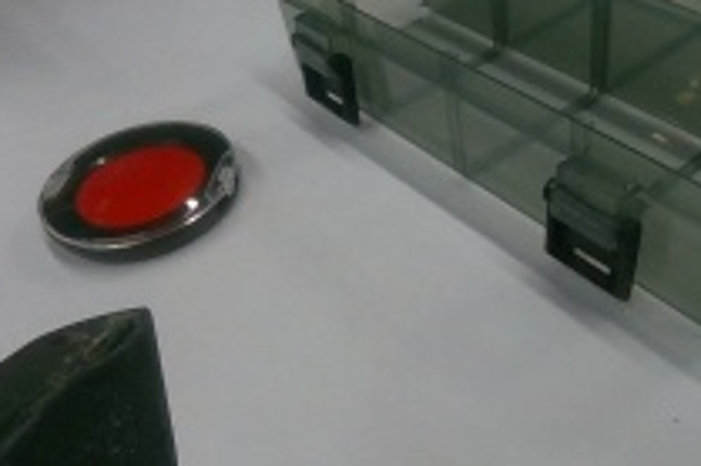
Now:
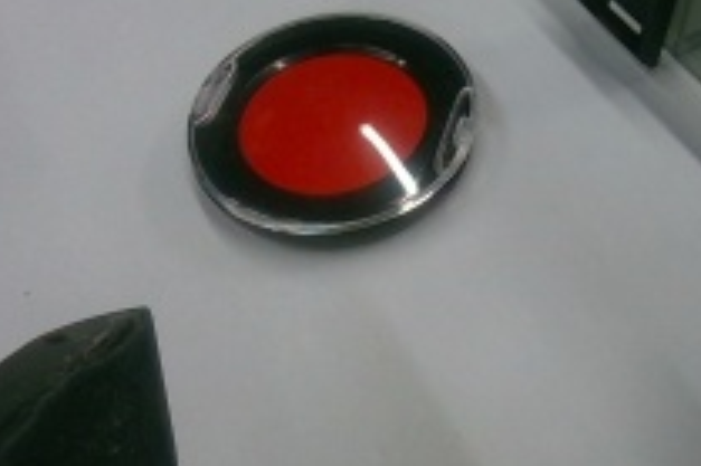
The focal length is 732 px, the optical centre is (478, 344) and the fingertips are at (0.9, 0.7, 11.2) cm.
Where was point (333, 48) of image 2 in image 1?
[139, 145]
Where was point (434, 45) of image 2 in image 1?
[207, 131]
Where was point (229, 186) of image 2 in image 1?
[70, 230]
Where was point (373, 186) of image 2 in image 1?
[168, 212]
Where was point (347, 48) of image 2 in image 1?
[148, 144]
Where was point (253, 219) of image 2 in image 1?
[87, 245]
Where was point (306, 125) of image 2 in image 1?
[123, 190]
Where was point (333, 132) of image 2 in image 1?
[141, 190]
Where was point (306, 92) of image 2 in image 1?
[121, 172]
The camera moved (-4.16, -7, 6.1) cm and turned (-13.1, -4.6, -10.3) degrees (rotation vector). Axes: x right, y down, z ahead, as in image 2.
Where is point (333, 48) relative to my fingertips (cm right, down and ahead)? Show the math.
Match in image 1: (139, 145)
Lens distortion: small
Corrected for the turn = (139, 145) rotated by (13.1, 4.6, 10.3) degrees = (236, -98)
Disparity in y = -98 - 48 = -146 px
Pixels from centre = -98 - 344 = -442 px
Depth = (focal length * move down - pixels from centre * move ahead) / disparity = (732 * (-7) - (-442) * 6.1) / (-146) = (-5124 - (-2696.2)) / (-146) = -2427.8 / (-146) = 16.6 cm
Right of the camera = (x - centre x) * depth / focal length = (333 - 478) * 16.6 / 732 = -3.3 cm
Down from the camera = (y - centre y) * depth / focal length = (48 - 344) * 16.6 / 732 = -6.7 cm
Offset = (right, down, depth) - fingertips = (-3.3, -6.7, 16.6) - (0.9, 0.7, 11.2) = (-4.2, -7.4, 5.4) cm
Between the fingers? no
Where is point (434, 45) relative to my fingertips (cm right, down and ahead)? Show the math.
Match in image 1: (207, 131)
Lens distortion: small
Corrected for the turn = (207, 131) rotated by (13.1, 4.6, 10.3) degrees = (308, -104)
Disparity in y = -104 - 45 = -149 px
Pixels from centre = -104 - 344 = -448 px
Depth = (focal length * move down - pixels from centre * move ahead) / disparity = (732 * (-7) - (-448) * 6.1) / (-149) = (-5124 - (-2732.8)) / (-149) = -2391.2 / (-149) = 16.0 cm
Right of the camera = (x - centre x) * depth / focal length = (434 - 478) * 16.0 / 732 = -1.0 cm
Down from the camera = (y - centre y) * depth / focal length = (45 - 344) * 16.0 / 732 = -6.5 cm
Offset = (right, down, depth) - fingertips = (-1.0, -6.5, 16.0) - (0.9, 0.7, 11.2) = (-1.9, -7.2, 4.8) cm
Between the fingers? no
